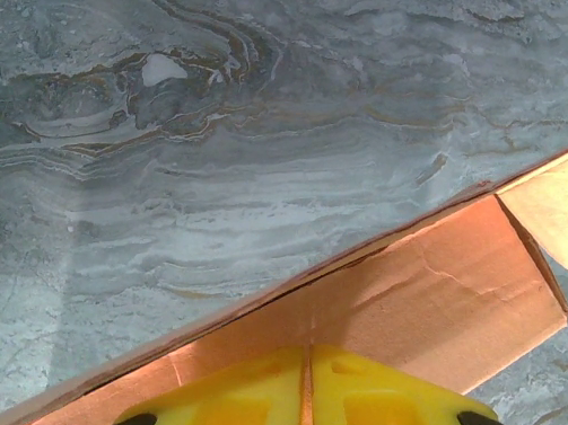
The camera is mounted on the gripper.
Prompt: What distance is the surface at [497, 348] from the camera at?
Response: 10.6 cm

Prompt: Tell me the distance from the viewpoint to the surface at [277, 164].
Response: 21.9 cm

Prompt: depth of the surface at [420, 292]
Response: 10.3 cm

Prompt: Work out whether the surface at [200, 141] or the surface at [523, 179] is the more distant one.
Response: the surface at [200, 141]

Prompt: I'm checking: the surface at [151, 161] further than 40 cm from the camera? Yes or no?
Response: no

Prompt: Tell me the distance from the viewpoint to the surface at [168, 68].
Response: 22.4 cm

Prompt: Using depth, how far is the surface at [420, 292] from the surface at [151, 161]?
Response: 14.8 cm

